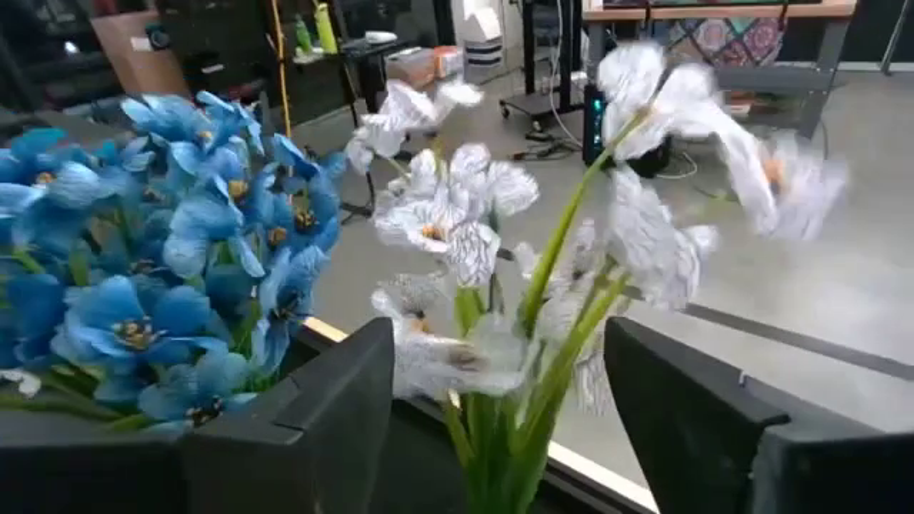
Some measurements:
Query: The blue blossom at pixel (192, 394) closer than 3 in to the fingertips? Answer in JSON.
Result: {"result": false}
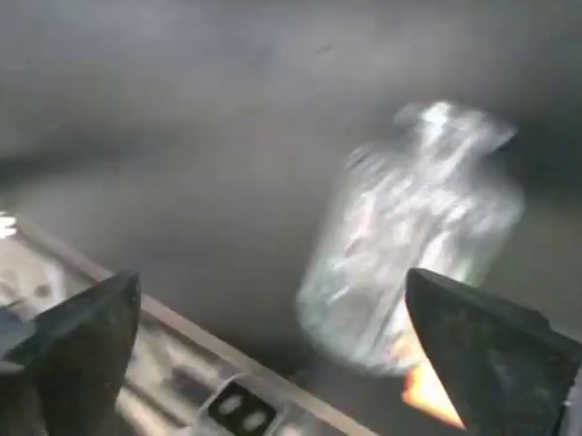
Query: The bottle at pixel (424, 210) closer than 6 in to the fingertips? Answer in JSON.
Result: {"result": true}
